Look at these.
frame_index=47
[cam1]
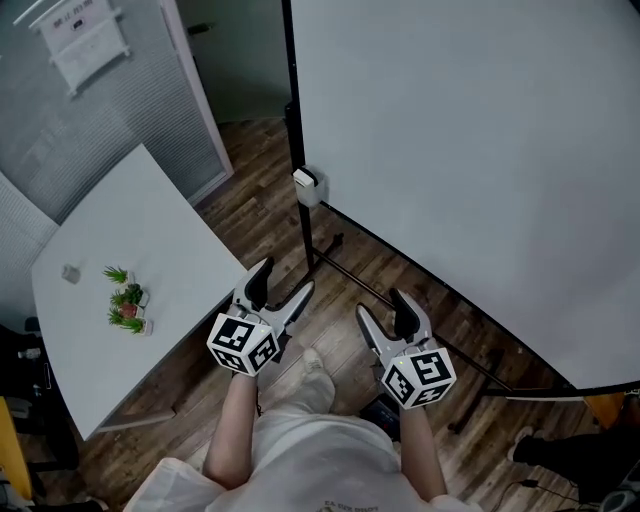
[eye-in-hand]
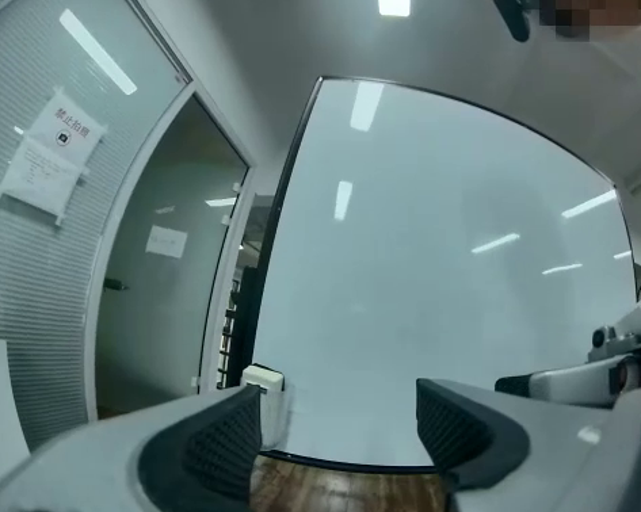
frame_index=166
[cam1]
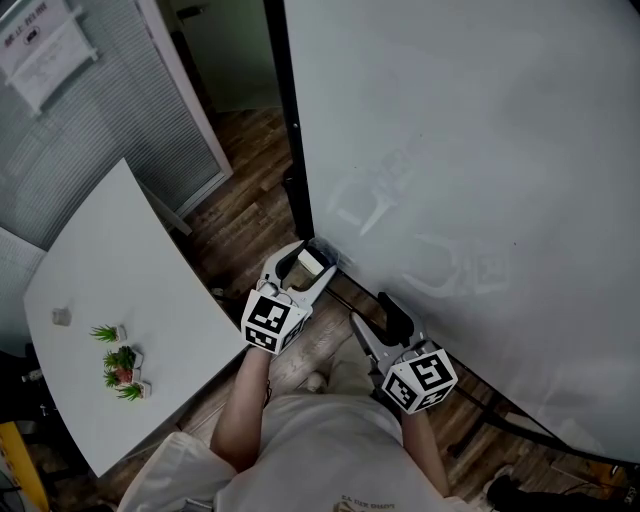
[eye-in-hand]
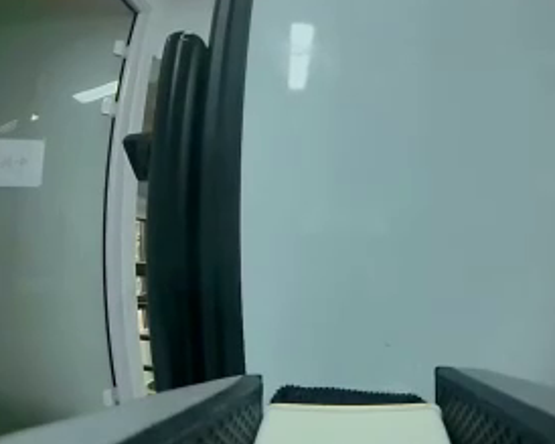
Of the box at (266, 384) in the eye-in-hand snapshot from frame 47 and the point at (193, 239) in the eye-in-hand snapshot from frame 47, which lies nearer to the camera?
The box at (266, 384) in the eye-in-hand snapshot from frame 47
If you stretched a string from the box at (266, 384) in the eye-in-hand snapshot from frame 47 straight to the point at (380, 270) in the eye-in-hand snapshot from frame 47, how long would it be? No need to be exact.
24 cm
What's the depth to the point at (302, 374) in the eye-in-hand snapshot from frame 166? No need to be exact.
13 cm
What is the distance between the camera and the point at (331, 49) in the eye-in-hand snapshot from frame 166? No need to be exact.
14 cm
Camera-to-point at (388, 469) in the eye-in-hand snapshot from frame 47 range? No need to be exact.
22 cm
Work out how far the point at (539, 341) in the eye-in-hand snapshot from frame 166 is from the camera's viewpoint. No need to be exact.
12 cm
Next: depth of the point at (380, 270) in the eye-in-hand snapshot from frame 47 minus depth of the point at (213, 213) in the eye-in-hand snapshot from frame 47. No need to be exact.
-124 cm
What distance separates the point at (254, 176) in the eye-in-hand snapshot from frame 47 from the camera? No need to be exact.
187 cm
